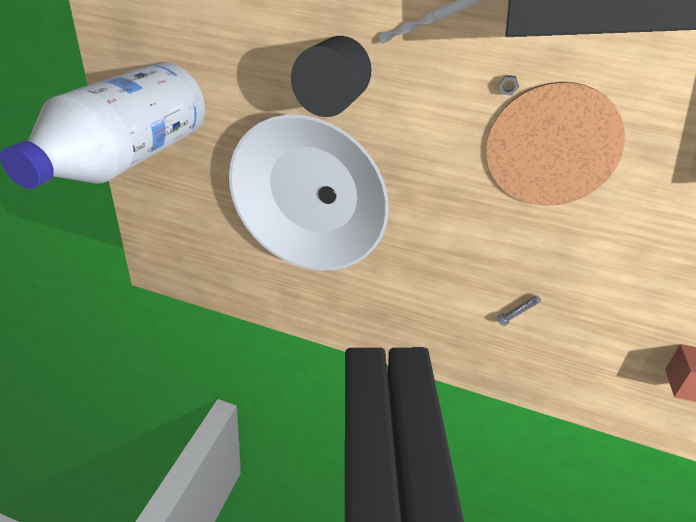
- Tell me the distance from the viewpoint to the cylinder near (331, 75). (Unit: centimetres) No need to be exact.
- about 34 cm
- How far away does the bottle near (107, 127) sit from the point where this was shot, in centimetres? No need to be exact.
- about 34 cm
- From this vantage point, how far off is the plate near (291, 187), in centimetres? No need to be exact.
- about 46 cm
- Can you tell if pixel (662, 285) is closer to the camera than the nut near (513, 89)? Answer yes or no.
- no
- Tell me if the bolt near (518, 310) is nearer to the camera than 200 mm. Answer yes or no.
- no
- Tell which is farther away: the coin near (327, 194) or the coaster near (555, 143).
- the coin
